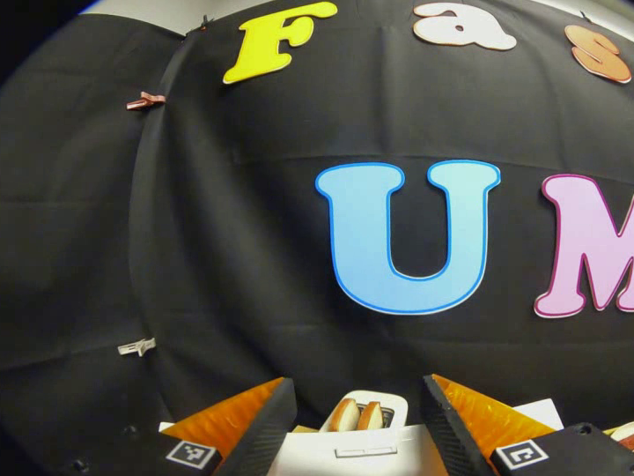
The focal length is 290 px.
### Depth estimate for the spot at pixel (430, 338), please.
Estimated at 43.8 centimetres.

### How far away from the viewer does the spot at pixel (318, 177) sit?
I'd say 50.0 centimetres.

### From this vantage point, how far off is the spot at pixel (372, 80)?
46.3 centimetres from the camera.

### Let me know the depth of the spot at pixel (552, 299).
35.4 centimetres or so.

